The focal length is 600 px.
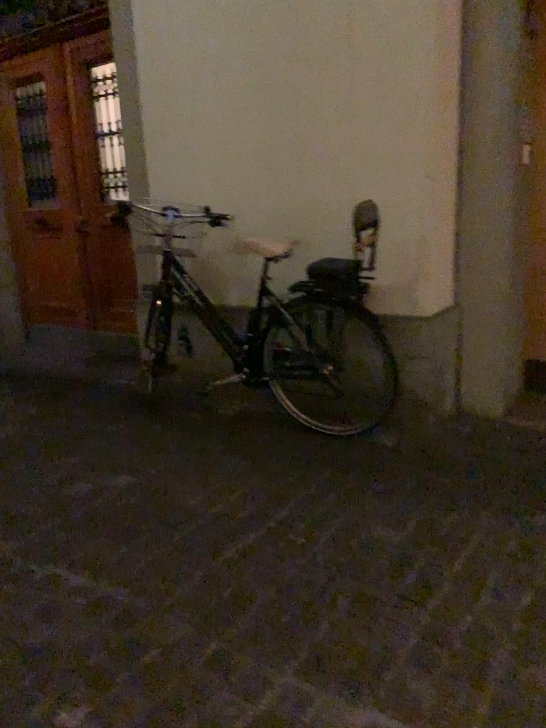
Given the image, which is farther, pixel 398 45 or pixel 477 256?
pixel 477 256

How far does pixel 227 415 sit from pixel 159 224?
3.84ft

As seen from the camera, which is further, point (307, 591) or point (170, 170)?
point (170, 170)

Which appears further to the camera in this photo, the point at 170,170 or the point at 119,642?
the point at 170,170

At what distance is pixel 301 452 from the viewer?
2756 mm

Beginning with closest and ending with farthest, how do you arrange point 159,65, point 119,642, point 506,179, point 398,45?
point 119,642 → point 398,45 → point 506,179 → point 159,65

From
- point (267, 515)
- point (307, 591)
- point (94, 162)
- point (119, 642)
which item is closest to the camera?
point (119, 642)

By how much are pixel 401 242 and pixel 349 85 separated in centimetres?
72

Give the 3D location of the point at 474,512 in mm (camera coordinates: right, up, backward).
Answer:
(741, -568, -2195)

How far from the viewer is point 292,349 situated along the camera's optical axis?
310cm

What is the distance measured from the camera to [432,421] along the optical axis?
9.65ft

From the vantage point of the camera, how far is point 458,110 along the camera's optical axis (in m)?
2.75

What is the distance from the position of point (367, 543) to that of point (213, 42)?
2465 mm

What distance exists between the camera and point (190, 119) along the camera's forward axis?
10.4 feet

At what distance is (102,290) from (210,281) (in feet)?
4.26

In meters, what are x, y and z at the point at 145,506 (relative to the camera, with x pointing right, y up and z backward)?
(-0.49, -0.58, -2.32)

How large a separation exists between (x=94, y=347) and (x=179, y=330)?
45.9 inches

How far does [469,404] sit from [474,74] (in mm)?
1525

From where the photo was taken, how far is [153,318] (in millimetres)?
3635

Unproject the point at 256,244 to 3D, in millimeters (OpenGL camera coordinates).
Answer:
(-71, 497, -2688)

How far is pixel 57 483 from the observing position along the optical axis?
2.52 metres

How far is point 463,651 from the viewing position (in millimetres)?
1559

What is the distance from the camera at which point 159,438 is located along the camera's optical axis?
2961mm
